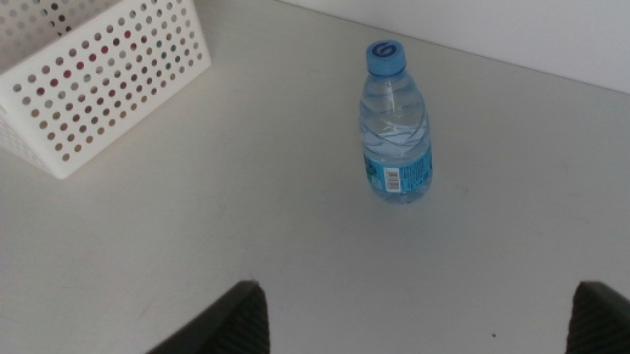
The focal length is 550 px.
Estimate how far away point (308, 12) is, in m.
0.80
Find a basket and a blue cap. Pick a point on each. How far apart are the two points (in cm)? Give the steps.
Basket: at (103, 50), depth ≈ 57.0 cm
Blue cap: at (384, 54), depth ≈ 43.7 cm
Offset in the image plane ≈ 29.2 cm
Depth offset = 57.0 - 43.7 = 13.3 cm
Distance = sqrt(offset in the image plane^2 + depth offset^2) = sqrt(29.2^2 + 13.3^2) = 32.1 cm
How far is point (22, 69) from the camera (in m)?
0.50
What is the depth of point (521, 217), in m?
0.53
